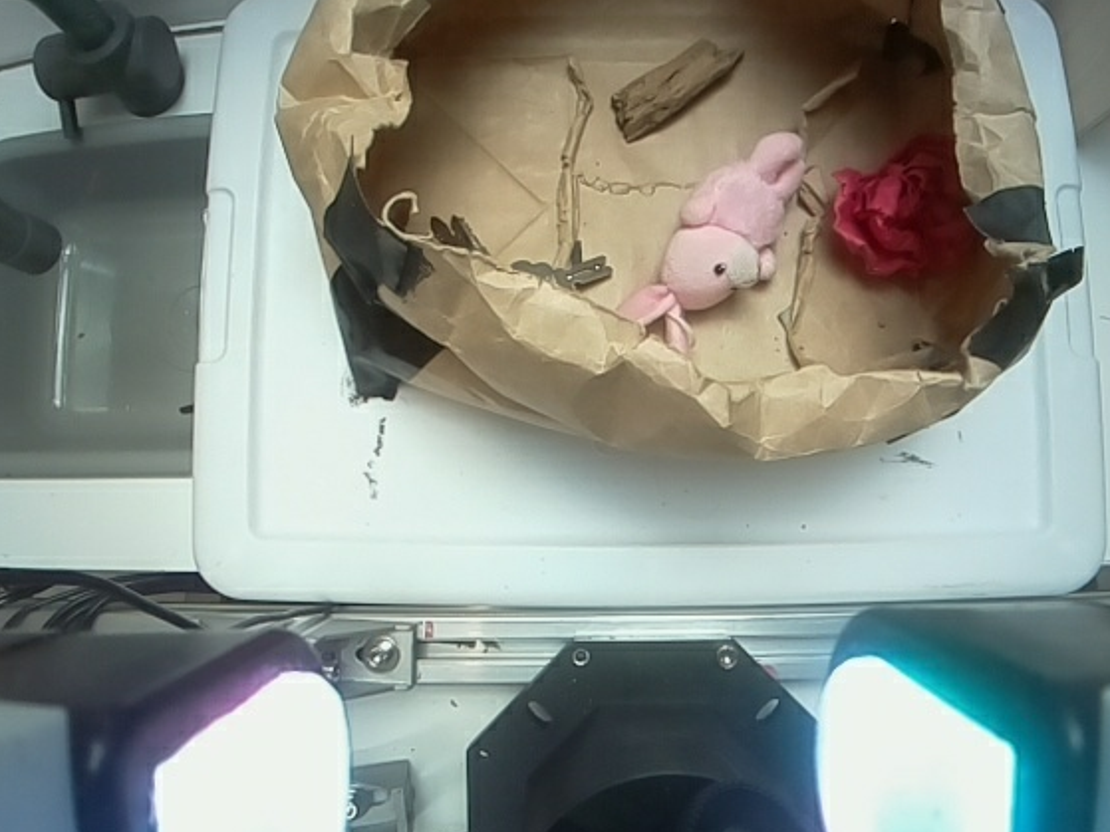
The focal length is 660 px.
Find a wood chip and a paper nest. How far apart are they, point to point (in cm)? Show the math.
Wood chip: pixel (676, 88), depth: about 28.8 cm
Paper nest: pixel (555, 350), depth: about 17.9 cm
Gap across the image: about 14.3 cm
Depth gap = 28.8 - 17.9 = 10.9 cm
Distance = sqrt(gap across the image^2 + depth gap^2) = sqrt(14.3^2 + 10.9^2) = 18.0 cm
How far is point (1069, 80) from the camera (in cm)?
29.2
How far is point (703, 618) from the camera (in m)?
0.29
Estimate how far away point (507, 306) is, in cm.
17.5
